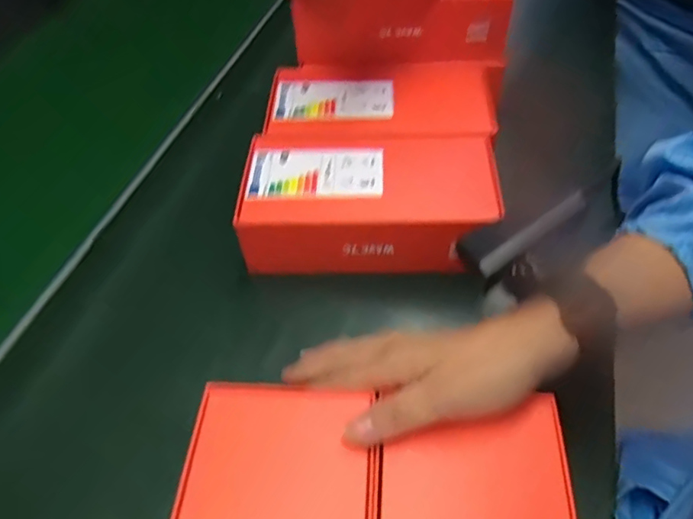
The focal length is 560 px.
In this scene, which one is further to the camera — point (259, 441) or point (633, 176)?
point (633, 176)

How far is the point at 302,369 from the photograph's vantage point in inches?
13.77

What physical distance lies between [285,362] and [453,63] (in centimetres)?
29.1

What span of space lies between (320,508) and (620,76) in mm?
696

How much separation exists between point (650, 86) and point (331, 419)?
0.66m

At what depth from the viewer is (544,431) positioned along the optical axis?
285 millimetres

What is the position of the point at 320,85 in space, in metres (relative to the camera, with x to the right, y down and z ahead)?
(-0.022, -0.146, 0.467)

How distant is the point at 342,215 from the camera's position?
0.38 metres

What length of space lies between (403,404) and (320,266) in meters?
0.16

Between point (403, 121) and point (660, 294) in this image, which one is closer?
point (660, 294)

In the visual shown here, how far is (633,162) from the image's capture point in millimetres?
693

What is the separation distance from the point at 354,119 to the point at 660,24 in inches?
19.66

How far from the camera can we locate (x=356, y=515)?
0.26 meters

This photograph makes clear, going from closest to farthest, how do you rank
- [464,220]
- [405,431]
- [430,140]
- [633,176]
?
[405,431] < [464,220] < [430,140] < [633,176]

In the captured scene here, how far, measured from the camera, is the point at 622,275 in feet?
0.93

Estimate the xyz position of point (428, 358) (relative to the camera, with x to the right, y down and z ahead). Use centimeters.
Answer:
(4.1, 4.9, 27.6)

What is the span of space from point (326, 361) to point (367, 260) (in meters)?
0.09

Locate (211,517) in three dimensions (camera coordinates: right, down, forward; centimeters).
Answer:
(-6.1, 11.7, 25.7)

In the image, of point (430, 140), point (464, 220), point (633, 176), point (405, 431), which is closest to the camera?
point (405, 431)

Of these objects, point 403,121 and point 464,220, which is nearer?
point 464,220

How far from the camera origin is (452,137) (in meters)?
0.43

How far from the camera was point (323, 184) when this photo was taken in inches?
15.55

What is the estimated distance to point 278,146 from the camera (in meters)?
0.43
